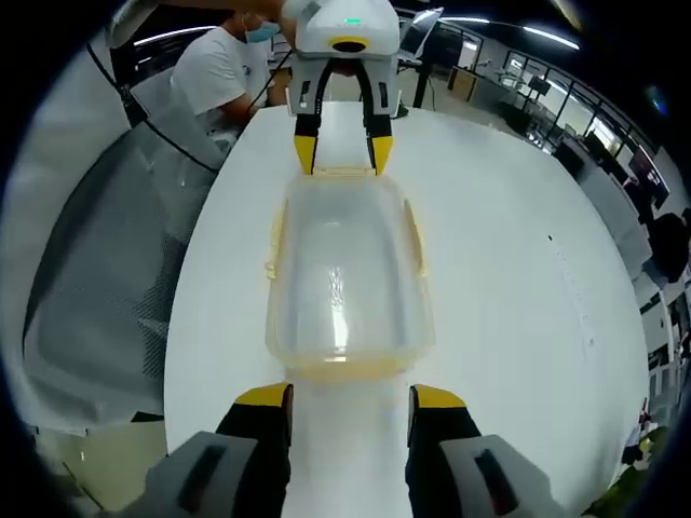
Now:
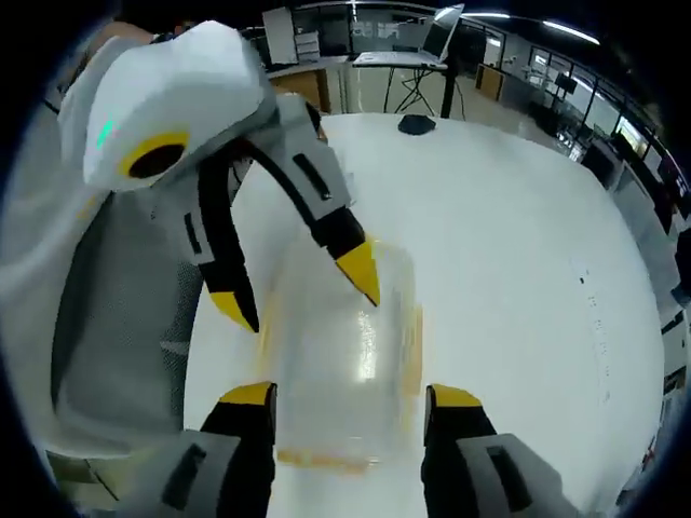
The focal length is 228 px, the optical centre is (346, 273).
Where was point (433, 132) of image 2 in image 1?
[407, 118]
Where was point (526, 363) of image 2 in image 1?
[506, 299]
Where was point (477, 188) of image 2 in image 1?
[446, 161]
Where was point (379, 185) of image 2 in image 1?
[358, 155]
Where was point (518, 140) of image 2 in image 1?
[486, 130]
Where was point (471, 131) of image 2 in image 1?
[441, 119]
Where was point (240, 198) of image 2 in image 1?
[228, 165]
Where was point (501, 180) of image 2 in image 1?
[468, 157]
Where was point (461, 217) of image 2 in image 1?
[432, 181]
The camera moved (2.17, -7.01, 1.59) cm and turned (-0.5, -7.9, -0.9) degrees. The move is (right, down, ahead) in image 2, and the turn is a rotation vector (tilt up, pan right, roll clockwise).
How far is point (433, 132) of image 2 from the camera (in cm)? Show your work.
In image 1: (407, 118)
Lens distortion: too large to triangulate
Depth ≈ 42.2 cm
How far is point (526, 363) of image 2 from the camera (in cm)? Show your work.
In image 1: (506, 299)
Lens distortion: too large to triangulate
Depth ≈ 18.8 cm
